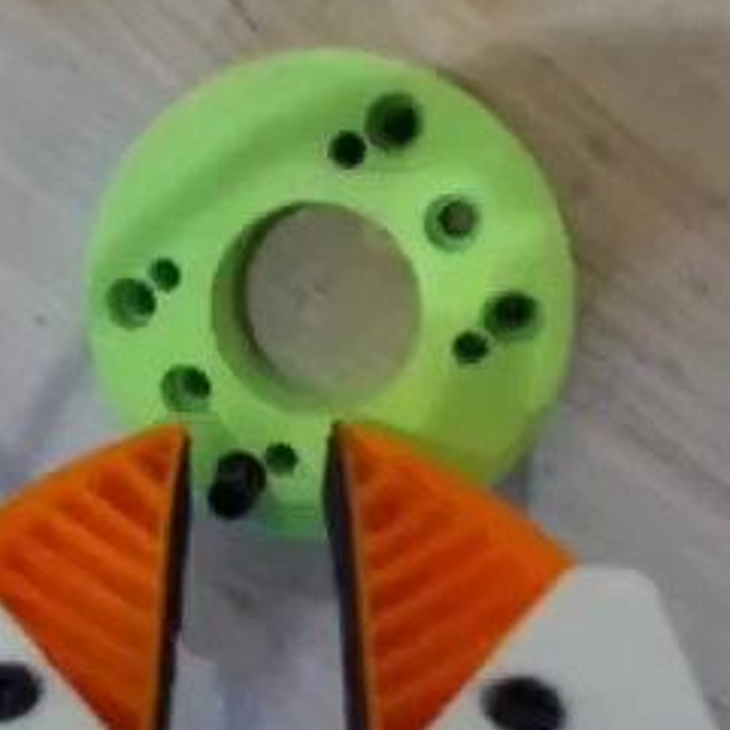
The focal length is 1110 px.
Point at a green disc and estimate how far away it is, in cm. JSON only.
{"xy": [316, 128], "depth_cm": 19.5}
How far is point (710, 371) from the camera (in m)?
0.204
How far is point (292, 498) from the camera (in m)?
0.217
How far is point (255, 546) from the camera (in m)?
0.233
